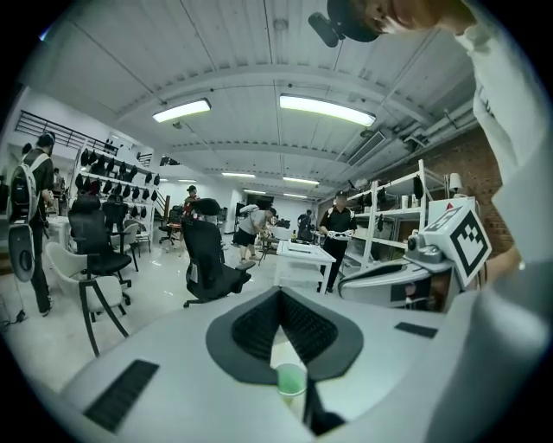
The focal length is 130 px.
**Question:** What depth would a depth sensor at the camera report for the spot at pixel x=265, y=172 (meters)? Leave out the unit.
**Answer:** 4.51

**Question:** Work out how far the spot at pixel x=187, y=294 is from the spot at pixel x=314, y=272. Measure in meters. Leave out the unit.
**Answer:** 1.61

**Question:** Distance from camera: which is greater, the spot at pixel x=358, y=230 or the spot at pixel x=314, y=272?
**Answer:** spot at pixel x=358, y=230

